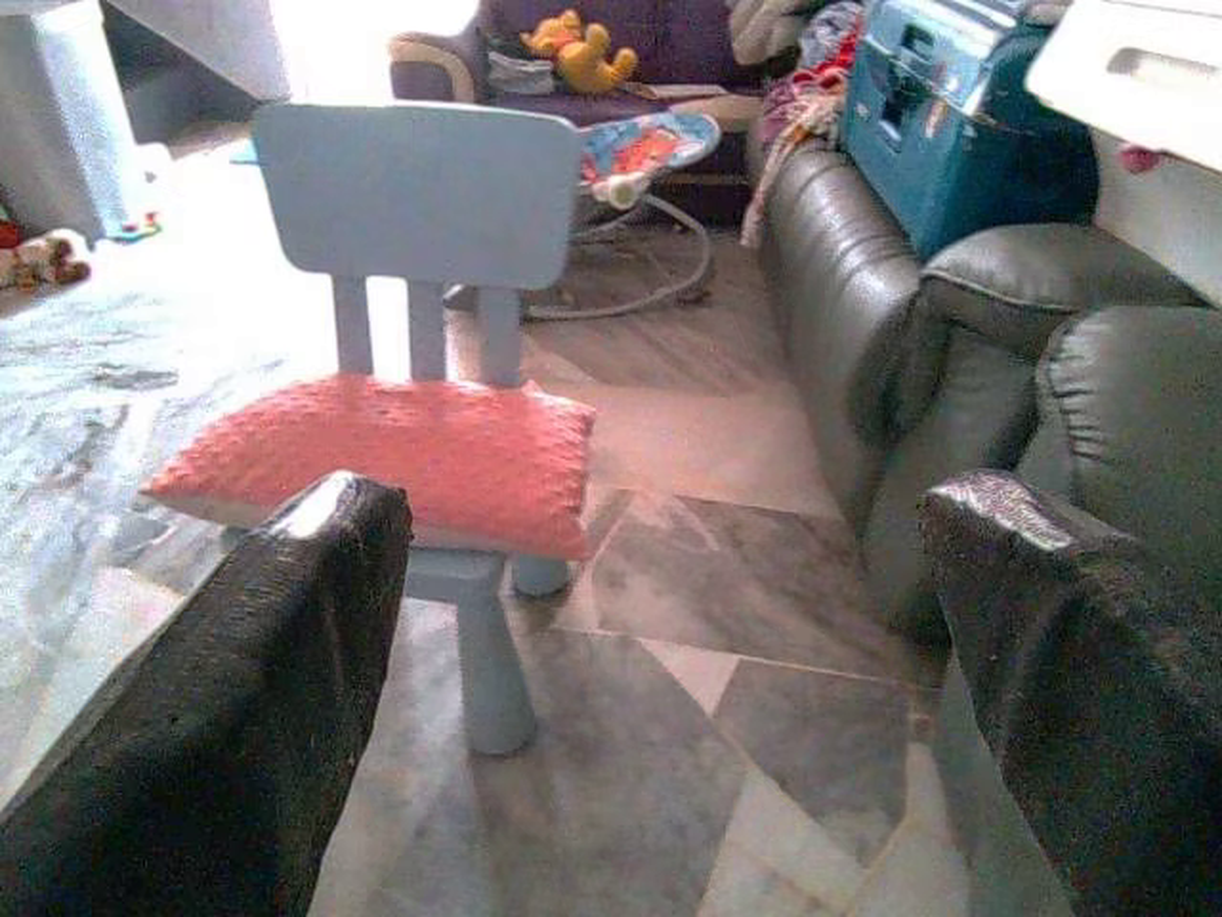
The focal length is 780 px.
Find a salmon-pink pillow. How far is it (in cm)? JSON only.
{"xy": [485, 459], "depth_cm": 78.0}
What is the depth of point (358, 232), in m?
0.866
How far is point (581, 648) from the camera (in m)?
1.037
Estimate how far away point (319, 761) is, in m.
0.074
